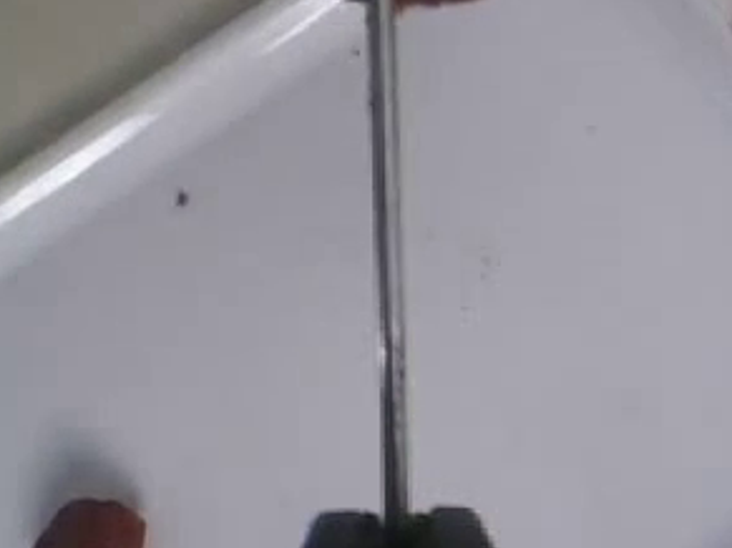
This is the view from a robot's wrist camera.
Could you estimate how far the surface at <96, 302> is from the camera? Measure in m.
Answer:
~0.313m
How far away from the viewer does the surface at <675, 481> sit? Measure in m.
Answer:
~0.258m
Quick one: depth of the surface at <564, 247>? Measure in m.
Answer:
~0.284m
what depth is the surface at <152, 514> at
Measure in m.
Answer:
~0.288m
